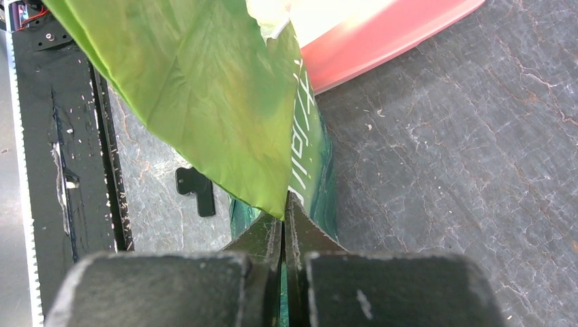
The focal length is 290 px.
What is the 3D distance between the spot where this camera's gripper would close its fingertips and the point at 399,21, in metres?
0.251

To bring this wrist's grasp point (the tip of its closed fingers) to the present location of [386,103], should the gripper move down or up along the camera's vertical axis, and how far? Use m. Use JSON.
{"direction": "up", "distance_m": 0.101}

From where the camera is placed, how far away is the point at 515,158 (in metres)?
0.373

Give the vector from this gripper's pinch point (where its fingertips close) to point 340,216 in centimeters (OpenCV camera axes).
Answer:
(7.0, 5.0, 23.0)

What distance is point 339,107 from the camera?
0.405m

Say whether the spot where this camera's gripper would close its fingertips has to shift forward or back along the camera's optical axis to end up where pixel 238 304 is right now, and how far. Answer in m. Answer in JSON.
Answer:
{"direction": "back", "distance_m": 0.115}

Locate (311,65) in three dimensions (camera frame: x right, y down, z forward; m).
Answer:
(0.024, -0.103, 0.306)

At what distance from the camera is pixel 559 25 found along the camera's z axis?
39.8 cm

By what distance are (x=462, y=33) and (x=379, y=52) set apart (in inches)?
7.07

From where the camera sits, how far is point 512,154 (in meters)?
0.374

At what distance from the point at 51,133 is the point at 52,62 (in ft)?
0.380

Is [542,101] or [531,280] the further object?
[542,101]

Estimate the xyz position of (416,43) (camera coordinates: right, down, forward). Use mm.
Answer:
(145, -136, 329)

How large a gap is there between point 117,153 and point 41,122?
129mm

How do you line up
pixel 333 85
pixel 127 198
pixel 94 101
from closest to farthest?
pixel 333 85, pixel 127 198, pixel 94 101

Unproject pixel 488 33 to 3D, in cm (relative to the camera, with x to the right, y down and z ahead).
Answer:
(27.9, -18.3, 40.5)

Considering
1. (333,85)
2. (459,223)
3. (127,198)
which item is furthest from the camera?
(127,198)

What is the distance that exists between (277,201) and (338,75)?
0.245 m

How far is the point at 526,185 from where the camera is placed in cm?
36.6

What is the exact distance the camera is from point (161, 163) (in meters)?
0.414

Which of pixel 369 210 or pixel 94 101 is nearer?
pixel 369 210

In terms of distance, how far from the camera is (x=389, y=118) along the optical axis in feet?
1.299

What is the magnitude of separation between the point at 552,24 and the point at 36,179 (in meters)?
0.757

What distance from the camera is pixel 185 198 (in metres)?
0.401

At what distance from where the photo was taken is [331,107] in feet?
1.331

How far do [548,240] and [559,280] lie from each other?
4.6cm

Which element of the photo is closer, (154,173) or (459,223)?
(459,223)
